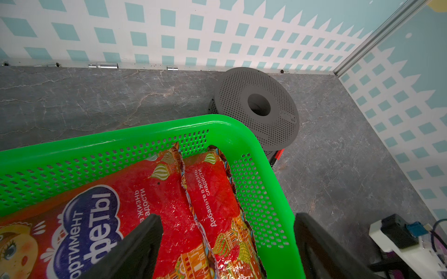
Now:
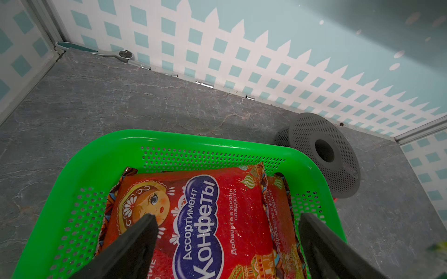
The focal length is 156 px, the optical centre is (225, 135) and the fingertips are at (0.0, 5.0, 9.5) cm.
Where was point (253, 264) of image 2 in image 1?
[178, 267]
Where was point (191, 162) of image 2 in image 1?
[73, 176]
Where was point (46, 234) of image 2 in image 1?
out of view
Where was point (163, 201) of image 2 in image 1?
[25, 247]
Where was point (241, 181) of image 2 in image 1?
[150, 175]
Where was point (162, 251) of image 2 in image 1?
out of view
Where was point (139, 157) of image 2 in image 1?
out of view
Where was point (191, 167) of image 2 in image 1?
[77, 182]
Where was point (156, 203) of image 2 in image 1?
[14, 255]
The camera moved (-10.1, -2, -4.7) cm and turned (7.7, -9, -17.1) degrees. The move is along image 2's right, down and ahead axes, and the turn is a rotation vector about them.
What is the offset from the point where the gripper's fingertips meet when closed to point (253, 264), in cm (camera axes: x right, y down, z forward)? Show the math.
In image 1: (178, 267)
Lens distortion: small
Corrected for the turn = (178, 267) rotated by (-7.7, 9, 17.1) degrees = (158, 280)
Disparity in x = 158 - 253 = -95 px
Pixels from centre = 158 - 225 = -67 px
Depth = (focal length * move right - pixels from centre * move ahead) / disparity = (156 * (-10.1) - (-67) * (-4.7)) / (-95) = (-1575.6 - 314.9) / (-95) = -1890.5 / (-95) = 19.9 cm
Right of the camera ~ 3.6 cm
Down from the camera ~ 15.3 cm
From the fingertips = (right, down, depth) - fingertips = (3.6, 15.3, 19.9) - (0.0, 5.0, 9.5) = (3.6, 10.3, 10.4) cm
Would closing now pinch that exact spot? no
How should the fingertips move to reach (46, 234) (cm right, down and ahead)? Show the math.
In image 1: out of view, so can't triangulate
Estimated depth ~ 14.5 cm
Right of the camera ~ -16.6 cm
Down from the camera ~ 8.7 cm
From the fingertips = (right, down, depth) - fingertips = (-16.6, 8.7, 14.5) - (0.0, 5.0, 9.5) = (-16.6, 3.7, 5.0) cm
Would closing now pinch that exact spot? no
